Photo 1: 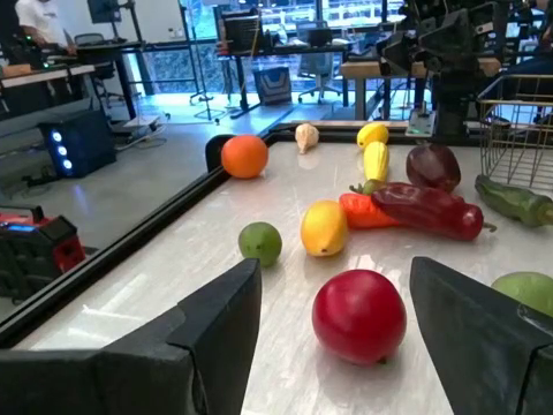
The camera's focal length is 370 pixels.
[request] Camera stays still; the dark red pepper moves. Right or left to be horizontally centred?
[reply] left
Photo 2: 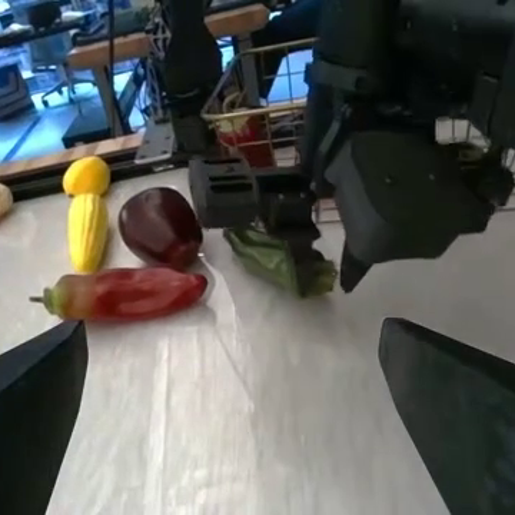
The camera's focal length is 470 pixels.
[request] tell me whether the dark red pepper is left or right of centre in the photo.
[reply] left
